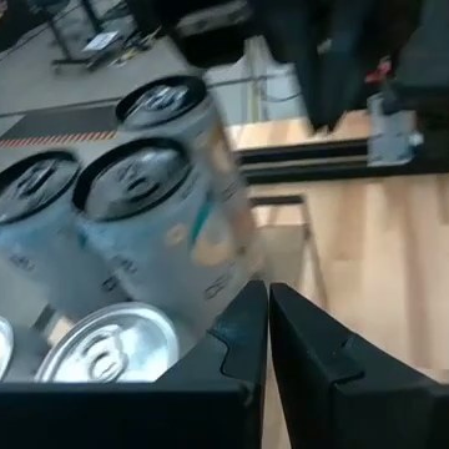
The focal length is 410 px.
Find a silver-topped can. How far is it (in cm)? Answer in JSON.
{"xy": [120, 347], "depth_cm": 14.7}
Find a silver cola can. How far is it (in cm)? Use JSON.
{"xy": [154, 223], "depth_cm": 14.8}
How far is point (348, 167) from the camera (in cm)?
57.2
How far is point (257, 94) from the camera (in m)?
1.141
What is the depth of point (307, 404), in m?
0.070
